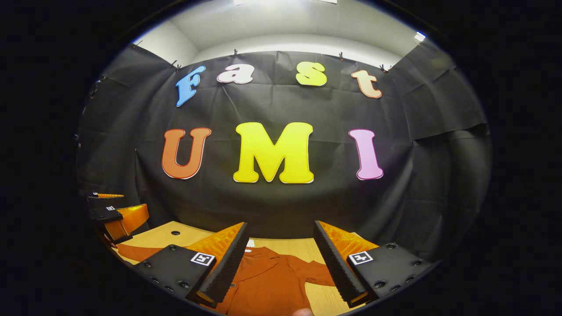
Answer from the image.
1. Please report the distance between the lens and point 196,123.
In this image, the depth of point 196,123 is roughly 62.4 cm.
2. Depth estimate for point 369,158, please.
Measured from the camera, point 369,158 is 61.7 cm away.
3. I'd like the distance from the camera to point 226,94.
Along the camera's viewing axis, point 226,94 is 65.9 cm out.
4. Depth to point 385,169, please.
Measured from the camera, point 385,169 is 61.1 cm away.
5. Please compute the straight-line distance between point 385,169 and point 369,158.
Taking depth into account, point 385,169 and point 369,158 are 13.1 cm apart.
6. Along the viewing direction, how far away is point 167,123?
The camera is separated from point 167,123 by 61.2 cm.
